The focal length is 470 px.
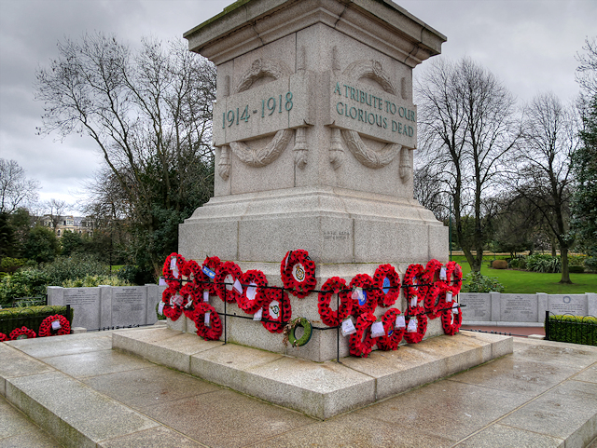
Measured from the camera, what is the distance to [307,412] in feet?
13.3

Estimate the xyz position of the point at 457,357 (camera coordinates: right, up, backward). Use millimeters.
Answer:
(1892, -1587, -5602)

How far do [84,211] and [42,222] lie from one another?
39988 mm

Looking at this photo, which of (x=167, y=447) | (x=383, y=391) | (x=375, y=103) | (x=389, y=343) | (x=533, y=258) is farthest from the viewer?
(x=533, y=258)

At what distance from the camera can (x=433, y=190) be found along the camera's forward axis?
27109mm

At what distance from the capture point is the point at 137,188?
76.6ft

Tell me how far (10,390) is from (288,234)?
3.33 metres

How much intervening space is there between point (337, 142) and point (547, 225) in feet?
104

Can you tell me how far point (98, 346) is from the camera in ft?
22.3

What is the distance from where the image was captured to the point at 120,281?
55.7ft

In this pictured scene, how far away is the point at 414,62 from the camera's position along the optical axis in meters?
7.27

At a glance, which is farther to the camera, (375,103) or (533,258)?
(533,258)

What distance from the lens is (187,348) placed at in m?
5.63

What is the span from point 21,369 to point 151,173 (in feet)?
63.4

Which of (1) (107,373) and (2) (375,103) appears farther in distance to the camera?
(2) (375,103)

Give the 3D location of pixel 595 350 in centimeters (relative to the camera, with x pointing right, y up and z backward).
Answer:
(434, -185, -688)

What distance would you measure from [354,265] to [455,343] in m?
1.88

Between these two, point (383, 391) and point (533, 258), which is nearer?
point (383, 391)

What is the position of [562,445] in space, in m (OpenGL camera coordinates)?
(1.89, -1.59, -3.38)

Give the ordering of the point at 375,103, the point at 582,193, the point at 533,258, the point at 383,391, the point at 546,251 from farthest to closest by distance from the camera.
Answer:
the point at 546,251, the point at 533,258, the point at 582,193, the point at 375,103, the point at 383,391

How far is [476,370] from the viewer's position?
5.71m

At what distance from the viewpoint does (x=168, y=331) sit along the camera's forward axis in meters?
6.71

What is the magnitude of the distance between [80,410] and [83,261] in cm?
1958
